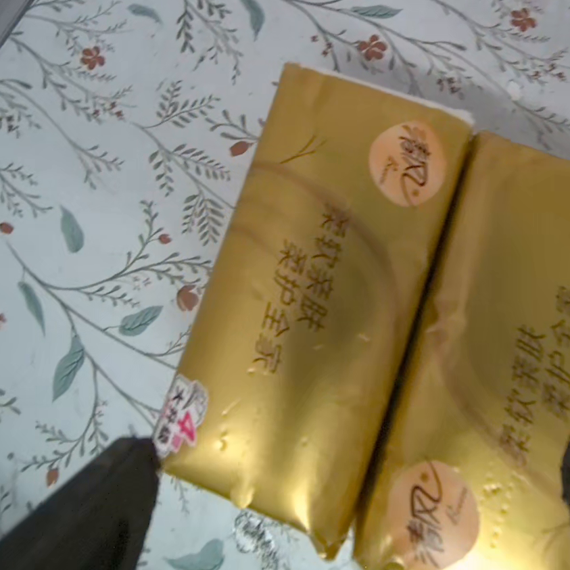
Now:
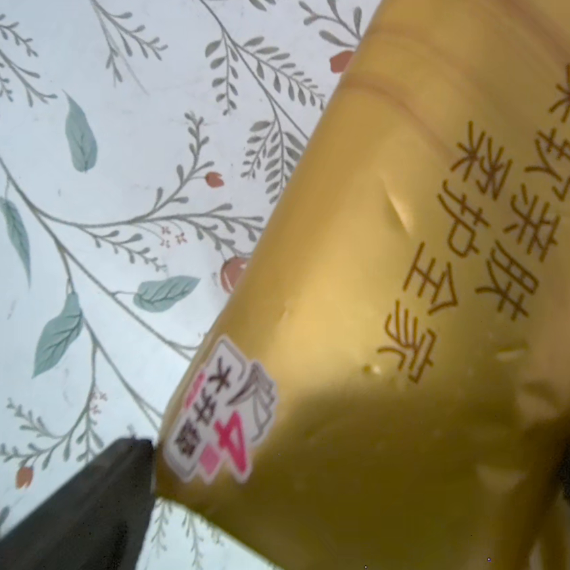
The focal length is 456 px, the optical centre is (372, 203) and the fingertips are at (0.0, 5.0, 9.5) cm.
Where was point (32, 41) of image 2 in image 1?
[32, 176]
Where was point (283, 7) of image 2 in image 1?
[195, 123]
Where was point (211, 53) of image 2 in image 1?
[153, 159]
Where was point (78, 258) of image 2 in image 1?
[77, 311]
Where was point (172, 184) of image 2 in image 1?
[136, 248]
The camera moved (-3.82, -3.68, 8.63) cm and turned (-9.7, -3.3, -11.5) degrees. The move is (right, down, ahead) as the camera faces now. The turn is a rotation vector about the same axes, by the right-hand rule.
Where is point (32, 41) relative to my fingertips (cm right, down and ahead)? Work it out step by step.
Match in image 1: (32, 176)
Lens distortion: small
Without the rotation = (32, 176) rotated by (9.7, 3.3, 11.5) degrees = (79, 35)
Parallax in x = 79 - 32 = 47 px
Pixels from centre = 79 - 372 = -293 px
Depth = (focal length × move right - pixels from centre × move ahead) / parallax = (456 × (-3.82) - (-293) × 8.63) / 47 = (-1741.92 - (-2528.59)) / 47 = 786.67 / 47 = 16.7 cm
Right of the camera ≈ -12.4 cm
Down from the camera ≈ -5.6 cm
From the fingertips = (right, down, depth) - fingertips = (-12.4, -5.6, 16.7) - (0.0, 5.0, 9.5) = (-12.4, -10.6, 7.2) cm
Between the fingers? no
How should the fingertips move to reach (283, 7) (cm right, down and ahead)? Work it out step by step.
Match in image 1: (195, 123)
Lens distortion: small
Without the rotation = (195, 123) rotated by (9.7, 3.3, 11.5) degrees = (244, 10)
Parallax in x = 244 - 283 = -39 px
Pixels from centre = 244 - 372 = -128 px
Depth = (focal length × move right - pixels from centre × move ahead) / parallax = (456 × (-3.82) - (-128) × 8.63) / (-39) = (-1741.92 - (-1104.64)) / (-39) = -637.28 / (-39) = 16.3 cm
Right of the camera ≈ -3.2 cm
Down from the camera ≈ -6.6 cm
From the fingertips = (right, down, depth) - fingertips = (-3.2, -6.6, 16.3) - (0.0, 5.0, 9.5) = (-3.2, -11.6, 6.8) cm
Between the fingers? no
